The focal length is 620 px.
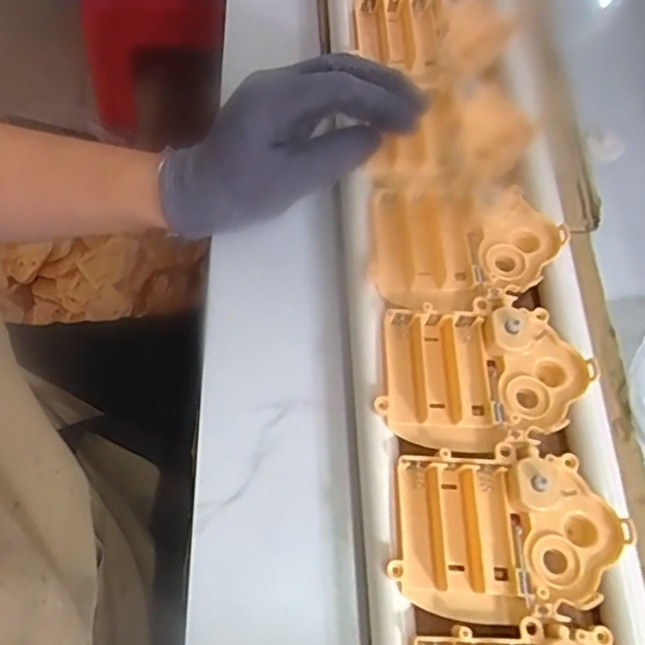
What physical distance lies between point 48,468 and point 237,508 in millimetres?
106

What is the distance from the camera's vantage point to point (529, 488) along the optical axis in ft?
0.98

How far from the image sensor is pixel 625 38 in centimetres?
48.0

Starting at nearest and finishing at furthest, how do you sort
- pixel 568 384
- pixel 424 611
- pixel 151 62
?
pixel 424 611 → pixel 568 384 → pixel 151 62

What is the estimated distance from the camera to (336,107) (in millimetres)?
296

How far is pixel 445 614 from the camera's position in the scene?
0.29 metres

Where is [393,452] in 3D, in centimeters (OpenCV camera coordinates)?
(3.2, 6.1, 30.9)

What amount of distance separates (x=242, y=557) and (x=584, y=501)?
0.535 ft

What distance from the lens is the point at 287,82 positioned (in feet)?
0.98

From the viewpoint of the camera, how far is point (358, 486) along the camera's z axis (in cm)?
31.2

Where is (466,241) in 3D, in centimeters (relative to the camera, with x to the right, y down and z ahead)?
(7.6, -4.5, 34.7)

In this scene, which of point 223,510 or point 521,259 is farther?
point 521,259

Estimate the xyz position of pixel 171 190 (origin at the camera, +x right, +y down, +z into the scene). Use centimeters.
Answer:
(-8.5, -7.3, 33.1)

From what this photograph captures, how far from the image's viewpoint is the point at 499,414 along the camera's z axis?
0.31 metres

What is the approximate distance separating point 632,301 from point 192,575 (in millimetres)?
289

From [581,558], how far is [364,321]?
144mm

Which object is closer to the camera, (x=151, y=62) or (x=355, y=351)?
(x=355, y=351)

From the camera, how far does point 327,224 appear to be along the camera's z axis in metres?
0.35

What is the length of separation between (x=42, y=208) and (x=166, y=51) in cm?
58.7

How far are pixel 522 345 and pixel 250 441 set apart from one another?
145mm

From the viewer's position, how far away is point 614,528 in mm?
307

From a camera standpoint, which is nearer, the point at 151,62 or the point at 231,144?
the point at 231,144

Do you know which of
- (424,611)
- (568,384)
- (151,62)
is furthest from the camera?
(151,62)
